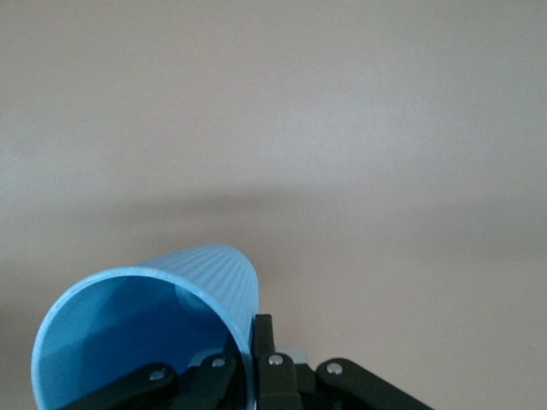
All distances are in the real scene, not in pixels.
[INFO] spatial distance point column 332, row 171 to point column 320, row 340: 23 cm.
[INFO] range to point column 332, row 171: 45 cm.
[INFO] camera depth of point column 446, row 142: 45 cm.
[INFO] point column 485, row 107 z-depth: 44 cm.
[INFO] point column 485, row 107 distance from point column 177, row 186: 41 cm.
[INFO] point column 320, row 340 depth: 48 cm.
